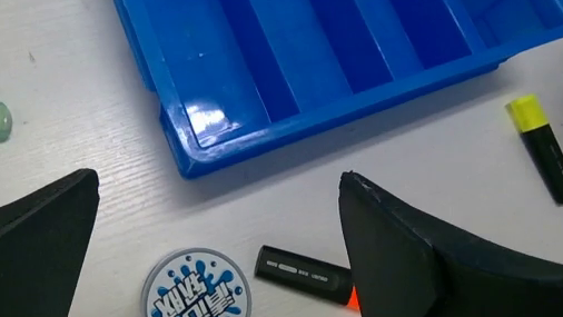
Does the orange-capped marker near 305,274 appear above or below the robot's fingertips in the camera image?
below

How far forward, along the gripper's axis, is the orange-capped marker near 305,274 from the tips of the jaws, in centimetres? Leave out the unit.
4.2

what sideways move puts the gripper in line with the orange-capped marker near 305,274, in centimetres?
6.0 right

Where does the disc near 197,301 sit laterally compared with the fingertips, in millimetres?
14 left

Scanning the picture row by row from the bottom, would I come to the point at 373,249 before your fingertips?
yes

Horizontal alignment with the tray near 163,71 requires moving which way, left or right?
left

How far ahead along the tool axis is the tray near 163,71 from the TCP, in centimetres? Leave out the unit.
11.9

